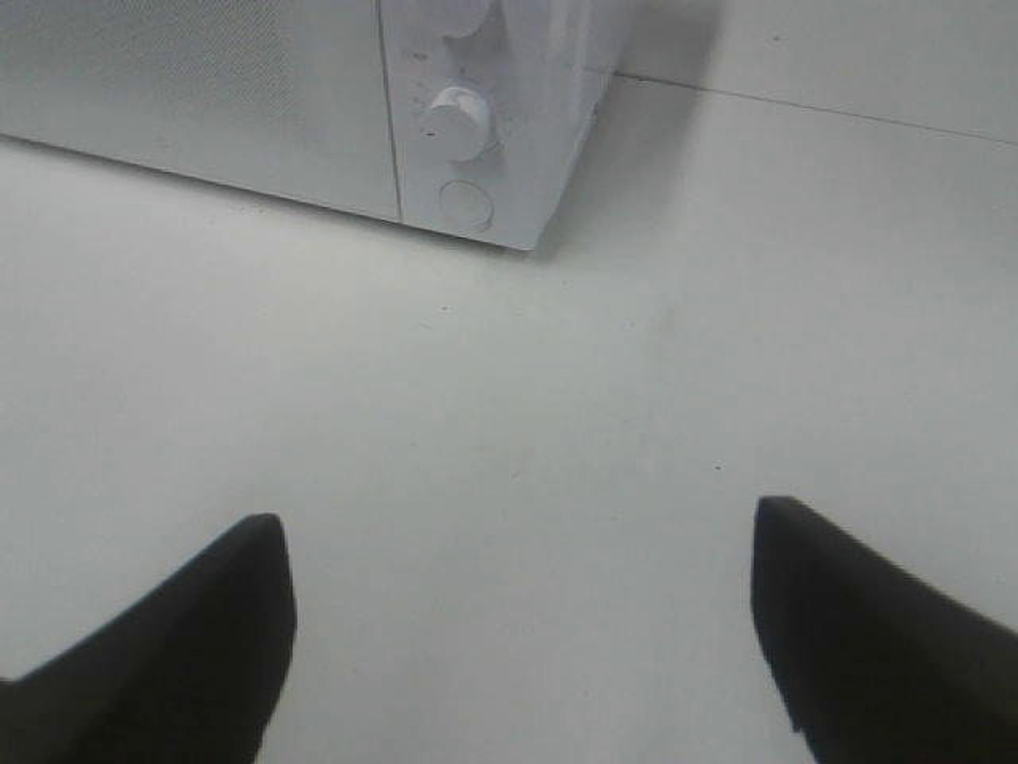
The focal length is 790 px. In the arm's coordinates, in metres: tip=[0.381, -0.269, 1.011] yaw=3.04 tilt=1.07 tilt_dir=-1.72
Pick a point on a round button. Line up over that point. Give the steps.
Round button: at (465, 206)
Spot straight below the gripper: below the image
Error right in the image ≈ -0.003 m
Error up in the image ≈ 0.334 m
Image right, in the arm's axes = (cos(yaw), sin(yaw)) = (cos(3.04), sin(3.04)) = (-0.995, 0.101)
Image up, in the arm's axes = (-sin(yaw), cos(yaw)) = (-0.101, -0.995)
Move = error right * image right + error up * image up = -0.003 * (-0.995, 0.101) + 0.334 * (-0.101, -0.995) = (-0.031, -0.333) m
Goal = tip + move = (0.381, -0.269) + (-0.031, -0.333) = (0.350, -0.602) m
Distance to move = sqrt((-0.031)^2 + (-0.333)^2) = 0.334 m
Lined up before the move (within 0.02 m)? 0.334 >= 0.02, so no
